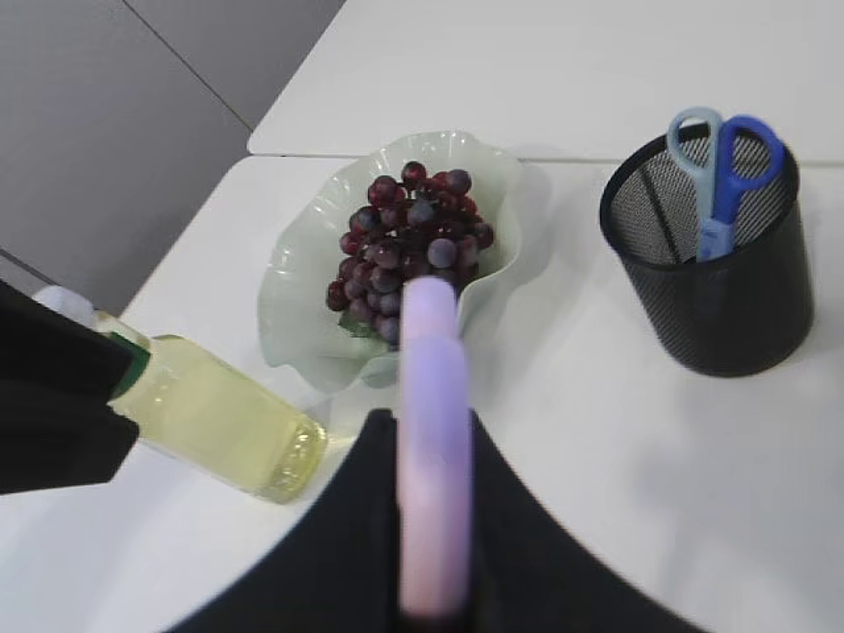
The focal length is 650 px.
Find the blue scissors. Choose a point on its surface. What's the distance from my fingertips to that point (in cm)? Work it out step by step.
Where the fingertips would meet: pixel (418, 426), depth ≈ 12.1 cm
Blue scissors: pixel (719, 187), depth ≈ 30.2 cm
Forward = object depth - fingertip depth = 30.2 - 12.1 = 18.1 cm
Right of the fingertips ≈ 13.8 cm
Down from the fingertips ≈ -7.3 cm
Straight-line distance = sqrt(forward^2 + right^2 + down^2) = sqrt(18.1^2 + 13.8^2 + (-7.3)^2) = 23.9 cm
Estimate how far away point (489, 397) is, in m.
0.41
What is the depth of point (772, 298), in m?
0.29
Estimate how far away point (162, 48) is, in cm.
104.6
